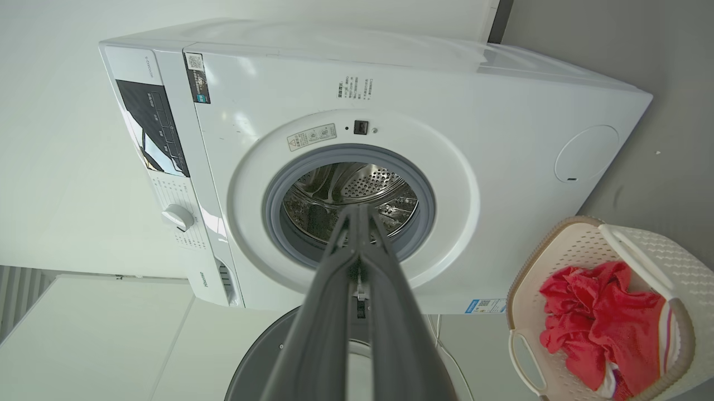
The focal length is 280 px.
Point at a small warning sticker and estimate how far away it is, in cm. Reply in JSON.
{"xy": [323, 132], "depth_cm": 44.4}
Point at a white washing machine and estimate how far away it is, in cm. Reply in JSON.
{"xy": [462, 132], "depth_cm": 43.1}
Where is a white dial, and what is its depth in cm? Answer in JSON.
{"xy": [177, 216], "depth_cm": 51.5}
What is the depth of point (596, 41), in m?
0.548
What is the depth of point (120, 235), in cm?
122.1
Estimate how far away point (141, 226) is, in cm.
120.4
